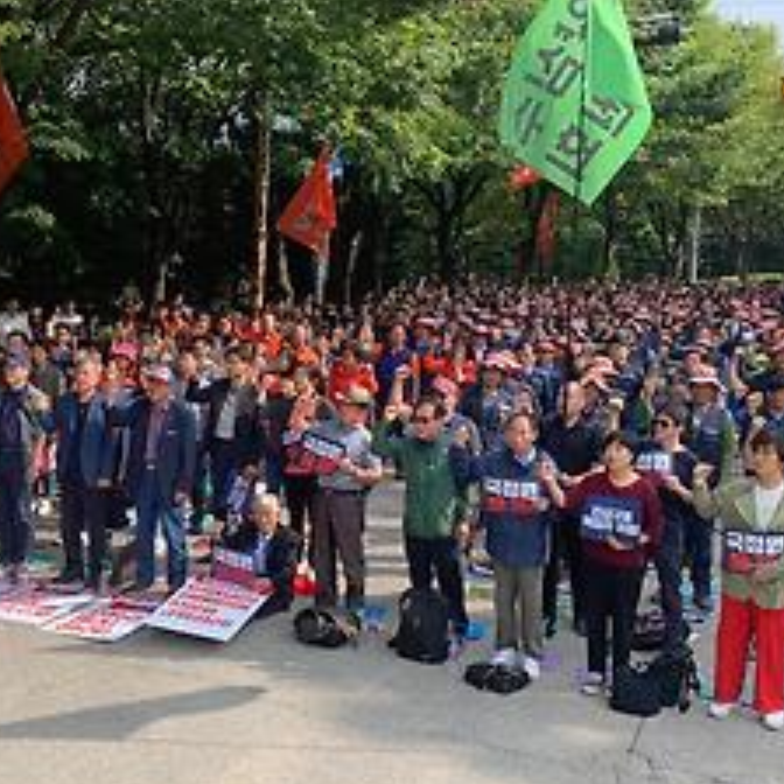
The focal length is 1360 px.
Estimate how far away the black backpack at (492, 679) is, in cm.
810.5
